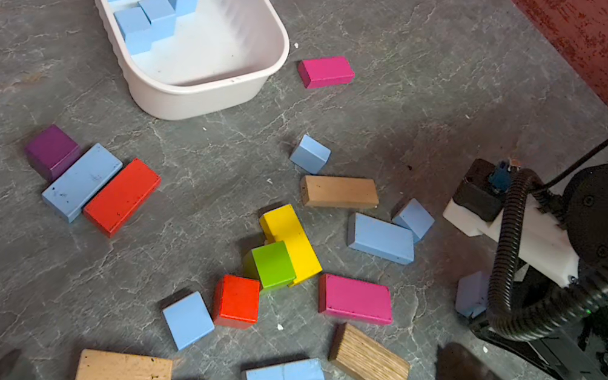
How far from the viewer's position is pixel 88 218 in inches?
12.19

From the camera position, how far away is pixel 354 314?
1.194ft

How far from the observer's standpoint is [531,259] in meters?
0.31

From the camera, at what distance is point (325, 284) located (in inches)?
14.33

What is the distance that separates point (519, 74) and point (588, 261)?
0.46 metres

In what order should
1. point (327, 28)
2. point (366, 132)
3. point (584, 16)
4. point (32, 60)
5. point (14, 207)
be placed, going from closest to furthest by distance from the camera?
point (14, 207) → point (32, 60) → point (366, 132) → point (327, 28) → point (584, 16)

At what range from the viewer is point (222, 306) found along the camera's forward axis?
0.30m

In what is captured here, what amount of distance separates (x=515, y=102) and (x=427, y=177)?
21.6 cm

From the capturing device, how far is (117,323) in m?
0.30

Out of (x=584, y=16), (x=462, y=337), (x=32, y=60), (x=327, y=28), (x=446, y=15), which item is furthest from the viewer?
(x=584, y=16)

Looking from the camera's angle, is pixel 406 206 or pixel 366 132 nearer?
pixel 406 206

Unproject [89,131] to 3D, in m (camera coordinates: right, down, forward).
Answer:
(-0.194, -0.049, 0.340)

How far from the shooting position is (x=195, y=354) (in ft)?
1.03

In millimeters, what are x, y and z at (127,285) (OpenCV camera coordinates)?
(-138, 69, 309)

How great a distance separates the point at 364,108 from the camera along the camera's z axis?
0.49 meters

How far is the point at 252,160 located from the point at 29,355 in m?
0.23

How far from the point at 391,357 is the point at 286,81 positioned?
273 mm

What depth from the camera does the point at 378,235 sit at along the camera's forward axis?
0.41m

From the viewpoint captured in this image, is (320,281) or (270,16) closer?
(320,281)

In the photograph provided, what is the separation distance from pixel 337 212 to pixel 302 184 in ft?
0.14

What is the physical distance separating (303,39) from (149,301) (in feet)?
1.11

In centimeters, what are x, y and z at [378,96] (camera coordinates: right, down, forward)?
(8.6, -10.8, 50.7)

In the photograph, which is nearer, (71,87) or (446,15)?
(71,87)
